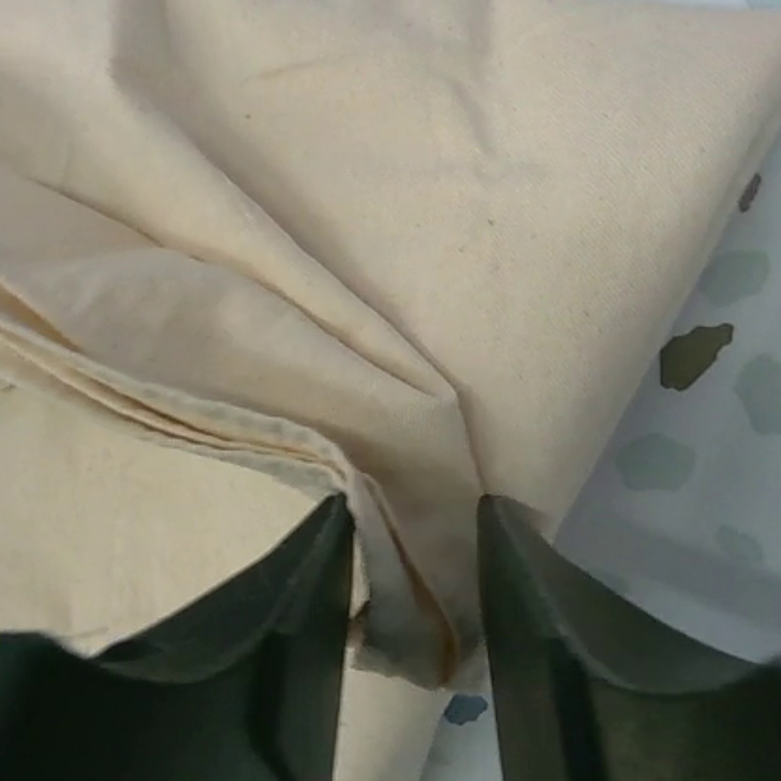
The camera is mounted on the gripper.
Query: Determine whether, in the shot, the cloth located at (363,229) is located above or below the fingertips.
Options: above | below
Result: above
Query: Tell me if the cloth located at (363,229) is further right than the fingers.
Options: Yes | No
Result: No
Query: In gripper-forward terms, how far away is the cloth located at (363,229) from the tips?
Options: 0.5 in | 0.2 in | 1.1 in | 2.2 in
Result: 2.2 in
